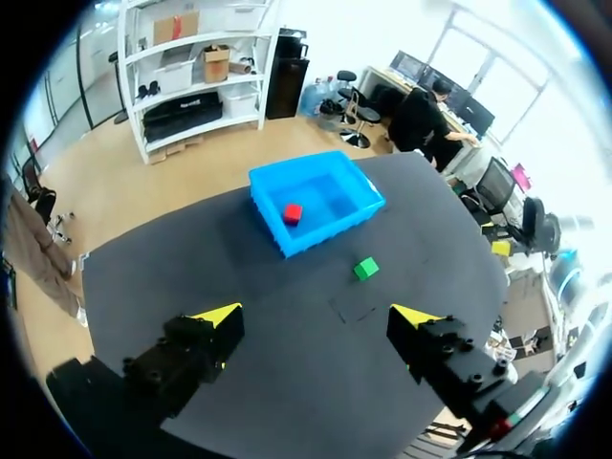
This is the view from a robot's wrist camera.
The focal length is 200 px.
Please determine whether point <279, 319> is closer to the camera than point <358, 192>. Yes.
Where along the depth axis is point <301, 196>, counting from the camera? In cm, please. ~42.8 cm.
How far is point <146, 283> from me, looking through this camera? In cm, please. ~25.3 cm.
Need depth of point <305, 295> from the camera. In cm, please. ~33.0 cm.
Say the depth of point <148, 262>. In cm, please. ~27.1 cm.
